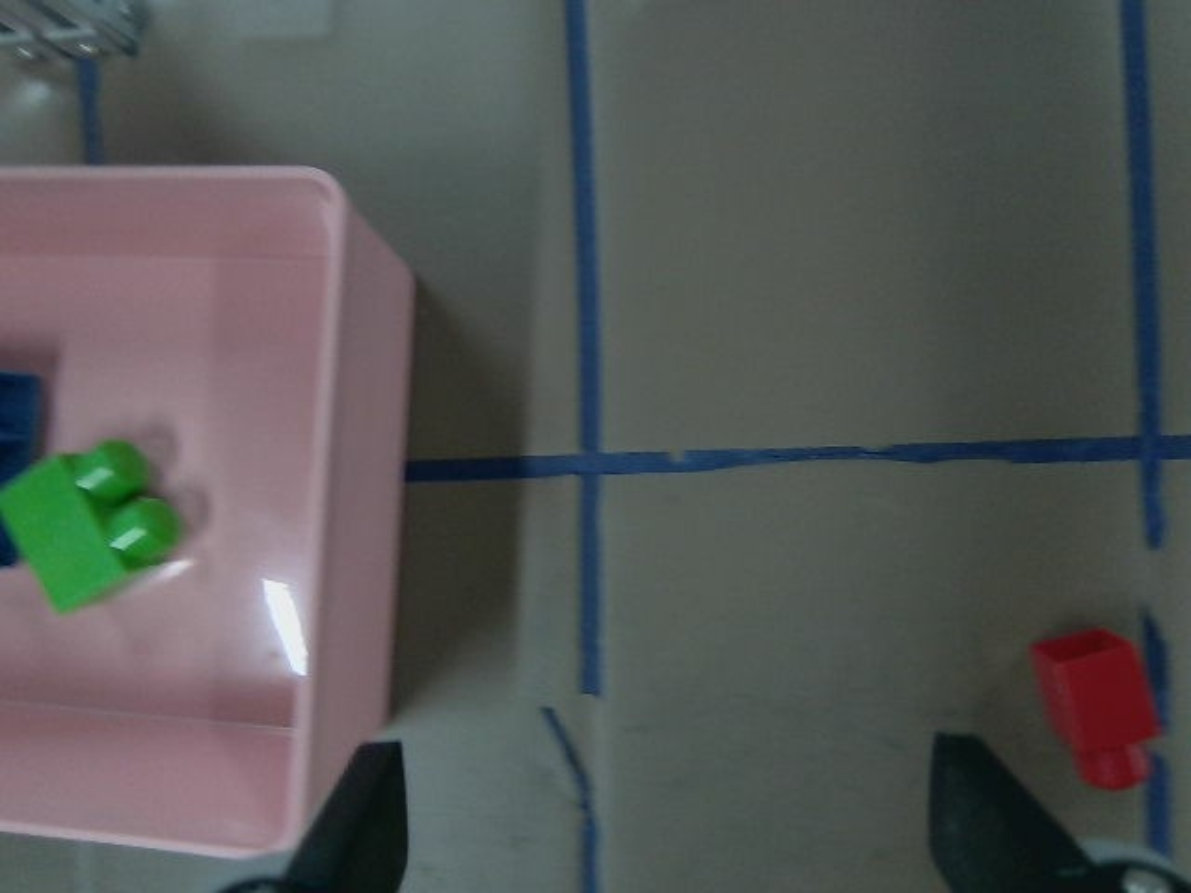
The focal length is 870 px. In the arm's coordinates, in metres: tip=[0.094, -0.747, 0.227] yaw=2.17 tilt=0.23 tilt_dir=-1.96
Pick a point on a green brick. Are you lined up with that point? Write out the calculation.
Green brick: pixel (80, 521)
Where the gripper would land: (694, 615)
Gap right in the picture ≈ -0.267 m
Gap up in the picture ≈ 0.047 m
Picture right, in the arm's axes = (cos(yaw), sin(yaw)) = (cos(2.17), sin(2.17)) = (-0.564, 0.826)
Picture up, in the arm's axes = (-sin(yaw), cos(yaw)) = (-0.826, -0.564)
Move = gap right * picture right + gap up * picture up = -0.267 * (-0.564, 0.826) + 0.047 * (-0.826, -0.564) = (0.112, -0.247) m
New position = tip + move = (0.094, -0.747) + (0.112, -0.247) = (0.206, -0.994) m
Length of the move = sqrt(0.112^2 + (-0.247)^2) = 0.271 m
Lined up (within 0.02 m)? 0.271 >= 0.02, so no
